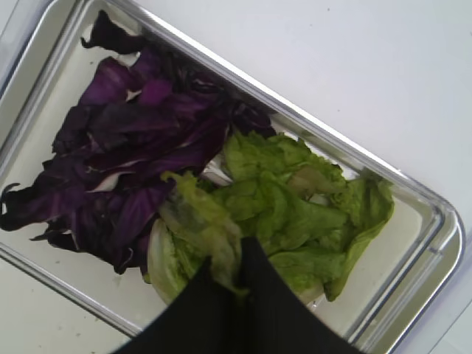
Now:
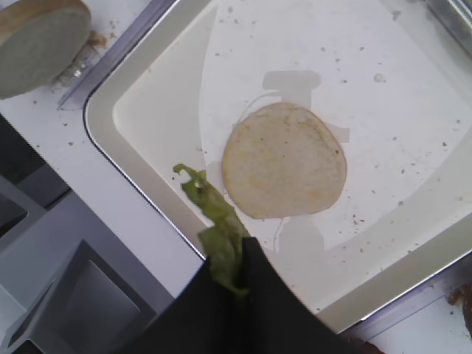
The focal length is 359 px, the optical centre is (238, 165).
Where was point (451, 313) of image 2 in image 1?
out of view
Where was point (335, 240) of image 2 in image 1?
out of view
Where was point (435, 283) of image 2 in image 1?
out of view
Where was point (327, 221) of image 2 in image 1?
out of view
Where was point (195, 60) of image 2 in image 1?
out of view
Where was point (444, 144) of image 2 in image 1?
out of view
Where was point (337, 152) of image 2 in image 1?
out of view
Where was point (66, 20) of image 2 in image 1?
out of view
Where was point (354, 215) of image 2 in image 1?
out of view
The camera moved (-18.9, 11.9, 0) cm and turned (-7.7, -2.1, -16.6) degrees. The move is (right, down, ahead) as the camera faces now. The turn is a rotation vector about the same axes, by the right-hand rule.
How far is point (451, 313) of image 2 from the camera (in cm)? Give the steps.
In image 1: out of view, so can't triangulate
Depth ≈ 28.3 cm
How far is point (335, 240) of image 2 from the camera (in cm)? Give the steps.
In image 1: out of view, so can't triangulate
Depth ≈ 28.4 cm
